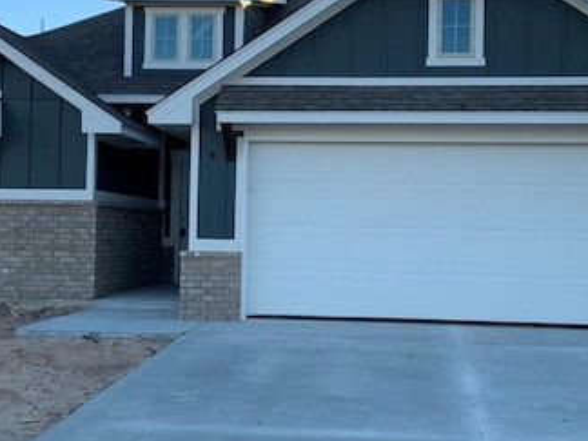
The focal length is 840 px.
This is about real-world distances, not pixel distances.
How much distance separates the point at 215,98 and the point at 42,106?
12.3ft

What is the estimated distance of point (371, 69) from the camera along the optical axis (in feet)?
38.1

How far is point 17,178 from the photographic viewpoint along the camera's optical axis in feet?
46.0

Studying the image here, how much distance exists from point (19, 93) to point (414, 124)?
6865 mm

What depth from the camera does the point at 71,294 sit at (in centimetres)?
1385

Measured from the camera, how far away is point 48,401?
7.57 meters

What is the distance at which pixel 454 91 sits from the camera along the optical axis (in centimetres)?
1134

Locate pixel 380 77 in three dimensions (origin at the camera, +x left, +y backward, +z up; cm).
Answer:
(-120, -1160, 200)

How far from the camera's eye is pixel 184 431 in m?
6.26

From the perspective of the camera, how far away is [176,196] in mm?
16967

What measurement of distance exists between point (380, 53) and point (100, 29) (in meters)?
8.64

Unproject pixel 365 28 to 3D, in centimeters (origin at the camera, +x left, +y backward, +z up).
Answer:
(-100, -1163, 269)

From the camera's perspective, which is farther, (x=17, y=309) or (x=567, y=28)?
(x=17, y=309)

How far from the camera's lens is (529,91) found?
1120cm

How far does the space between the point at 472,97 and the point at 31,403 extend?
6858 mm

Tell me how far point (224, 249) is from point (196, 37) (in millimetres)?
6116

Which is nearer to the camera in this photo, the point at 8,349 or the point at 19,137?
the point at 8,349

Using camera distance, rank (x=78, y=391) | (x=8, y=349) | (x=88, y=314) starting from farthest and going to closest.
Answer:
(x=88, y=314) > (x=8, y=349) > (x=78, y=391)

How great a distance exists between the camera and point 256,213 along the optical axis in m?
11.8

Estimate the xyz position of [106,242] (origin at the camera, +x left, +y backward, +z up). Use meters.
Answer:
(3.18, -14.34, -0.36)

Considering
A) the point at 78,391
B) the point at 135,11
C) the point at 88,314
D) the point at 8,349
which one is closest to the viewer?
the point at 78,391

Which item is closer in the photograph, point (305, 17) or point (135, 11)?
point (305, 17)

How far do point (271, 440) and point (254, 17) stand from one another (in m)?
12.2
